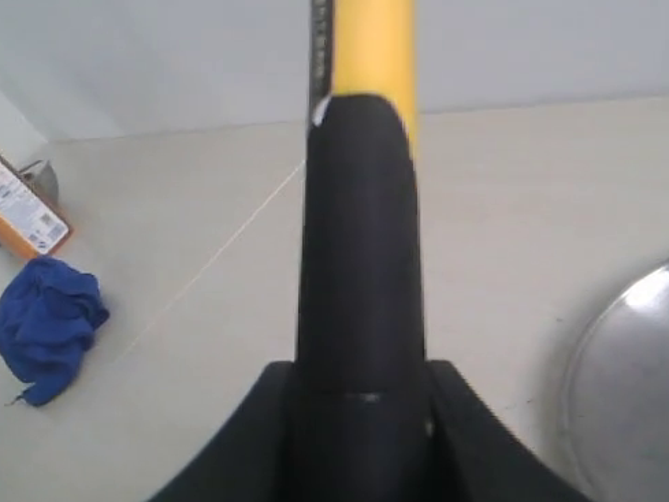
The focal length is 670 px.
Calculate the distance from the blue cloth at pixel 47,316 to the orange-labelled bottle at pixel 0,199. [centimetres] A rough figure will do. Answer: 40 cm
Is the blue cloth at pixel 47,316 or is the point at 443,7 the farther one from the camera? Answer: The blue cloth at pixel 47,316
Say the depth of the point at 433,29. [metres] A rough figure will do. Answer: 0.66 m
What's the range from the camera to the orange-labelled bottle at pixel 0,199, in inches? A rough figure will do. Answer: 43 in
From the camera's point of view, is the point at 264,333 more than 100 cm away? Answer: No
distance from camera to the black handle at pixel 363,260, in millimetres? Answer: 95 mm
